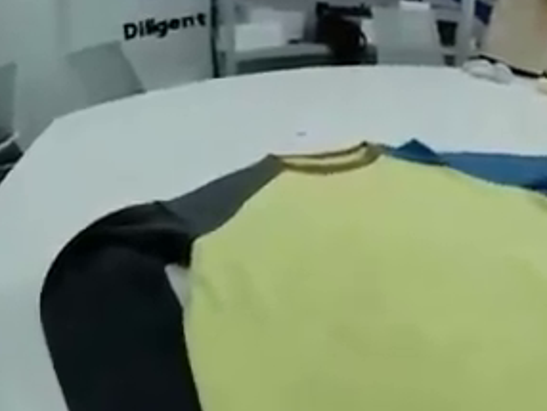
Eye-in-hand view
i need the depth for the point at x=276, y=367 About 0.208 m
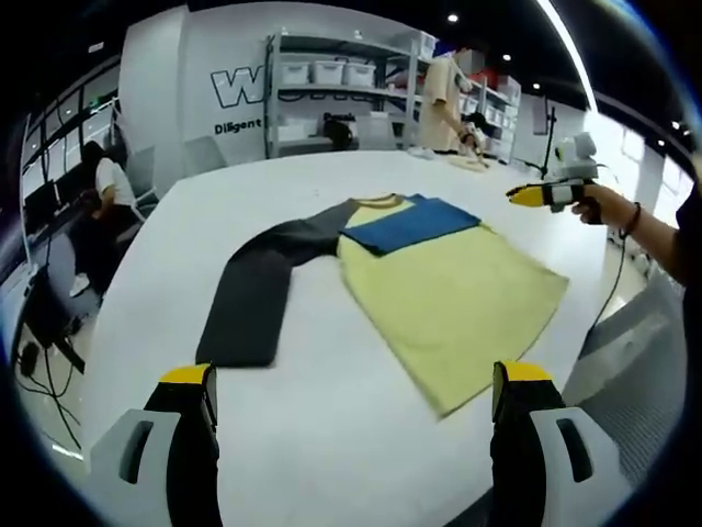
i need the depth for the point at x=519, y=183 About 0.975 m
